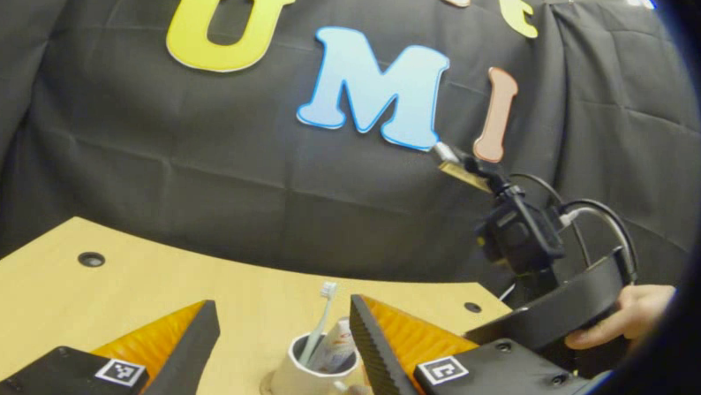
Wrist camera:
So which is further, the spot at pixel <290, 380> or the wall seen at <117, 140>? the wall seen at <117, 140>
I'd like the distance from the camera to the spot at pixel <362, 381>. 36 centimeters
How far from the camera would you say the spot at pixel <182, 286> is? 44 centimeters
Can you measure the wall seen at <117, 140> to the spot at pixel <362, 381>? 88 centimeters
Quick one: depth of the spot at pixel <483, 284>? 101 centimeters
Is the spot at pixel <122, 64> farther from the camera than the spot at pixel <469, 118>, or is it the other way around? the spot at pixel <469, 118>
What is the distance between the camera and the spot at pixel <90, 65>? 49 centimeters
